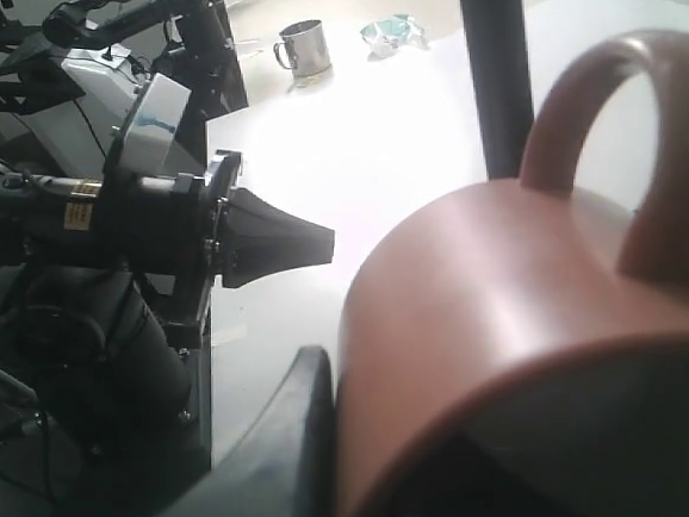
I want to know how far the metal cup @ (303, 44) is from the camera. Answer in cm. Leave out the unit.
101
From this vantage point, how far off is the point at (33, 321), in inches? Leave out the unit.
16
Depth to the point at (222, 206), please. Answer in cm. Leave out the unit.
39
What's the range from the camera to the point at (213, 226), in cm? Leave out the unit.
38
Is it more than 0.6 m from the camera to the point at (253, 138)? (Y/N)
Y
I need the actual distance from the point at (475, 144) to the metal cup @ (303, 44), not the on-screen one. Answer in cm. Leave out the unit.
44
